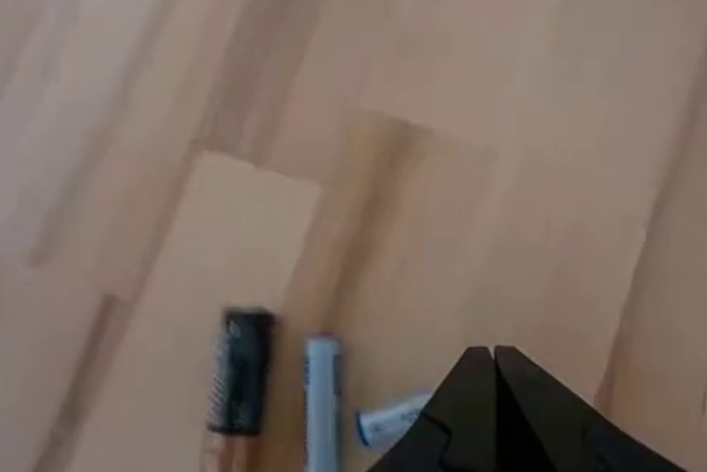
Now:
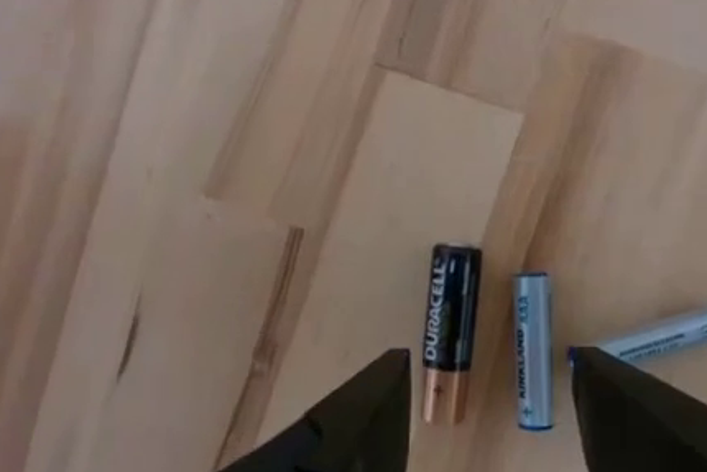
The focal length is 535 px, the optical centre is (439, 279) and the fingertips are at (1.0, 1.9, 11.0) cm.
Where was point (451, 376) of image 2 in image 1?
[234, 441]
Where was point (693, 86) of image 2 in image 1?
[479, 159]
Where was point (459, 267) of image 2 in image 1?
[243, 329]
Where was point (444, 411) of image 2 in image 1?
out of view
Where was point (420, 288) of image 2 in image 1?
[211, 352]
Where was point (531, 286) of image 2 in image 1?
[319, 348]
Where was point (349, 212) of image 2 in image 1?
[159, 280]
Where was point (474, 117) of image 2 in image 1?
[278, 190]
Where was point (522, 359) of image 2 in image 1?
[306, 422]
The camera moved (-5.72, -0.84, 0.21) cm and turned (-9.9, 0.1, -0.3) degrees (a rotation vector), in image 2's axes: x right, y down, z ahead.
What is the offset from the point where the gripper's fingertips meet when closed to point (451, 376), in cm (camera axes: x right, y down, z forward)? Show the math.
Same point in image 1: (234, 441)
Lens distortion: small
Without the rotation = (234, 441) rotated by (9.9, -0.1, 0.3) degrees = (240, 343)
Disparity in x = 240 − 451 = -211 px
Pixels from centre = 240 − 439 = -199 px
Depth = (focal length × move right − pixels from centre × move ahead) ÷ disparity = (535 × (-5.72) − (-199) × 0.21) ÷ (-211) = (-3060.2 − (-41.79)) ÷ (-211) = -3018.41 ÷ (-211) = 14.3 cm
Right of the camera = (x − centre x) × depth ÷ focal length = (451 − 439) × 14.3 ÷ 535 = 0.3 cm
Down from the camera = (y − centre y) × depth ÷ focal length = (376 − 279) × 14.3 ÷ 535 = 2.6 cm
From the fingertips = (right, down, depth) − fingertips = (0.3, 2.6, 14.3) − (1.0, 1.9, 11.0) = (-0.7, 0.7, 3.3) cm
Between the fingers? no
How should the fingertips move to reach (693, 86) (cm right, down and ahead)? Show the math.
Same point in image 1: (479, 159)
Lens distortion: small
Without the rotation = (479, 159) rotated by (9.9, -0.1, 0.3) degrees = (481, 57)
Disparity in x = 481 − 693 = -212 px
Pixels from centre = 481 − 439 = 42 px
Depth = (focal length × move right − pixels from centre × move ahead) ÷ disparity = (535 × (-5.72) − 42 × 0.21) ÷ (-212) = (-3060.2 − 8.82) ÷ (-212) = -3069.02 ÷ (-212) = 14.5 cm
Right of the camera = (x − centre x) × depth ÷ focal length = (693 − 439) × 14.5 ÷ 535 = 6.9 cm
Down from the camera = (y − centre y) × depth ÷ focal length = (86 − 279) × 14.5 ÷ 535 = -5.2 cm
From the fingertips = (right, down, depth) − fingertips = (6.9, -5.2, 14.5) − (1.0, 1.9, 11.0) = (5.9, -7.1, 3.5) cm
Between the fingers? no
